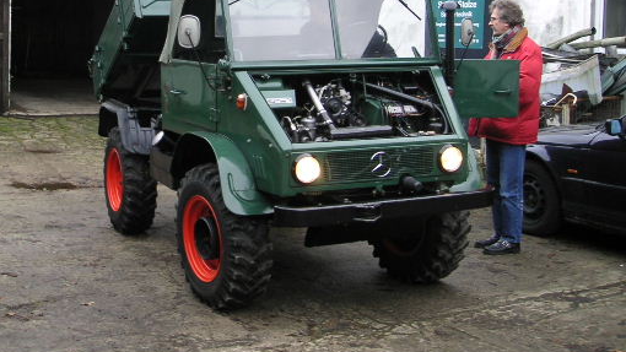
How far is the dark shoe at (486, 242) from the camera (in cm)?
630.0
